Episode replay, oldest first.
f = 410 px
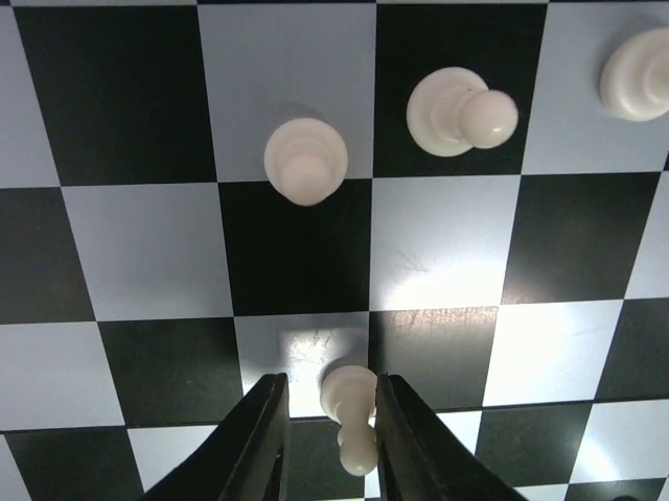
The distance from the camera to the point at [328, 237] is 8.9 cm.
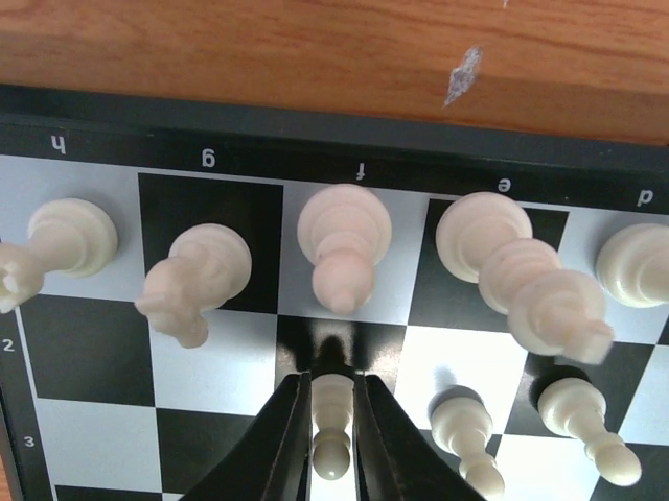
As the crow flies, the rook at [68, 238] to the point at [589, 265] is 11.3 cm.
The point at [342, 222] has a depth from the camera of 7.8 cm.
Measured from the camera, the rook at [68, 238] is 8.1 cm away.
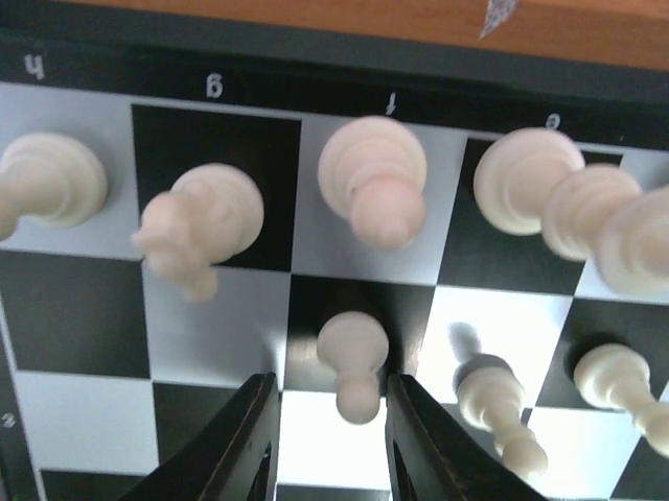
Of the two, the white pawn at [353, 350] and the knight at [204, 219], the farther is the white pawn.
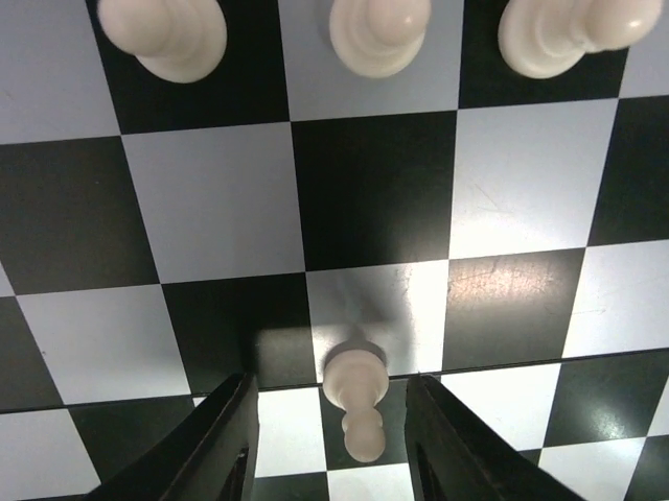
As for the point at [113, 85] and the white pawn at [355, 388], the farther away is the white pawn at [355, 388].
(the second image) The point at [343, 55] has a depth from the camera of 9.4 cm.
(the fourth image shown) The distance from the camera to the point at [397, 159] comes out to 8.0 cm.
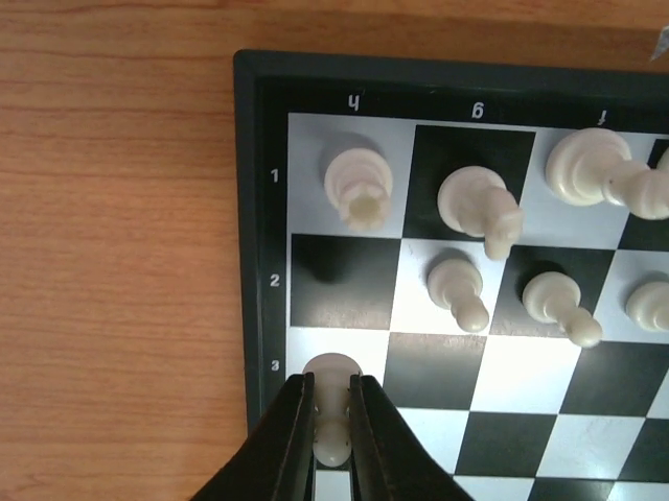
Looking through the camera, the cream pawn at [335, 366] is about 9.9 cm away.
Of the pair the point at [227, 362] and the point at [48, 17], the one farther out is the point at [227, 362].
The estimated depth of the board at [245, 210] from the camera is 11.5 cm.
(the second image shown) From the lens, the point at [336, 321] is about 9.9 cm away.
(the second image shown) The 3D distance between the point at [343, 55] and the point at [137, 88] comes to 5.0 cm.
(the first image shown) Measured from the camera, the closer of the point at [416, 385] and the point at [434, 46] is the point at [434, 46].
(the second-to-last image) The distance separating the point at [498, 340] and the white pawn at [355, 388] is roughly 3.8 cm.
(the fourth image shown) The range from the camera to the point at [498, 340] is 10.0 cm.
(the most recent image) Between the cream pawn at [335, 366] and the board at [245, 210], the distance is 4.9 cm.
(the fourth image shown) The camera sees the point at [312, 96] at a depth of 7.4 cm.
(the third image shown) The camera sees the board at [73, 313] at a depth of 9.0 cm.
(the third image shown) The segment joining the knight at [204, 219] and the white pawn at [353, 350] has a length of 4.0 cm.
